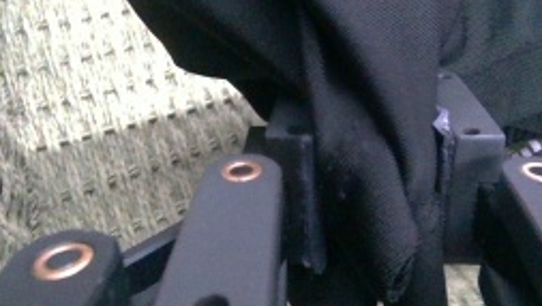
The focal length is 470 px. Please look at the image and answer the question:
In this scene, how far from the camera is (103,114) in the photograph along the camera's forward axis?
0.821 feet

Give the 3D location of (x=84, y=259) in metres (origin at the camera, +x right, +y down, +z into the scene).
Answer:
(-0.024, 0.014, 0.066)

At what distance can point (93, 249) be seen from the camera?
68 millimetres

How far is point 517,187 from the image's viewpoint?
71 mm

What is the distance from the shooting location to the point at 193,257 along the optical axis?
63 mm

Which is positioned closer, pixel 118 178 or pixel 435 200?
pixel 435 200

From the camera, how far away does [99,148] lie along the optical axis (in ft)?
0.79

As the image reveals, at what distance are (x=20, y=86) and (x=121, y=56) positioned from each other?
0.165 ft

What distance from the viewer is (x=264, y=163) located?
8.2cm

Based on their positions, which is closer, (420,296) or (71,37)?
(420,296)

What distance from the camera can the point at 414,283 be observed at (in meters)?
0.09

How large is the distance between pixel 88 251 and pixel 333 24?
0.05 metres

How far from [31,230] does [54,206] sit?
0.045ft

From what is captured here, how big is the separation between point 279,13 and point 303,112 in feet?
0.07

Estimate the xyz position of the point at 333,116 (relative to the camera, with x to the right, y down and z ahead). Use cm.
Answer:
(1.2, -0.7, 8.5)

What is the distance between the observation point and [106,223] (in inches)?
8.81

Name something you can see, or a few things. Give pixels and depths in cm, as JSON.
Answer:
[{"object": "black cloth", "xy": [352, 20], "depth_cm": 7.9}]
